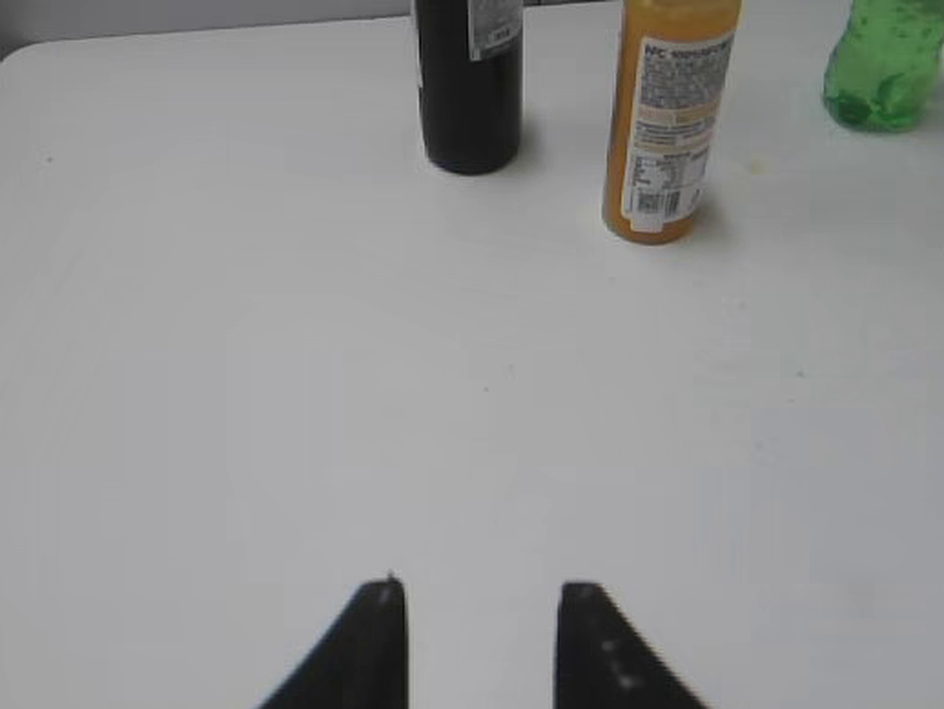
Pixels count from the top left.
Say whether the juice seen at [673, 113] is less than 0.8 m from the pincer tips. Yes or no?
Yes.

